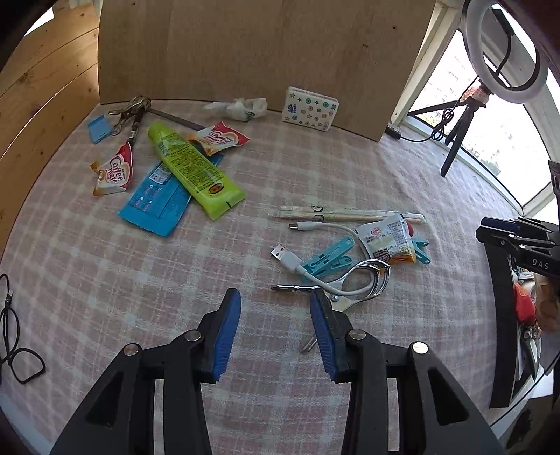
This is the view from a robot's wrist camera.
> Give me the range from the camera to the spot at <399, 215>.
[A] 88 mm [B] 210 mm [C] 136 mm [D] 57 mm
B
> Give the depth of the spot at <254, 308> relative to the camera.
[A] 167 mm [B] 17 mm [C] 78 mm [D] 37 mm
A
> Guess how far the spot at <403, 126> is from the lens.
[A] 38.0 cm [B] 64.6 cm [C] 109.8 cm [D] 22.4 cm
A
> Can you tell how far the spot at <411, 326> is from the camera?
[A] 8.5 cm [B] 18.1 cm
B
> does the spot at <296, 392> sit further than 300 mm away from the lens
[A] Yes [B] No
B
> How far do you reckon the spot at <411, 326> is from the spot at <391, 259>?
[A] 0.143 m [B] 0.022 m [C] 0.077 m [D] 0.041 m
C
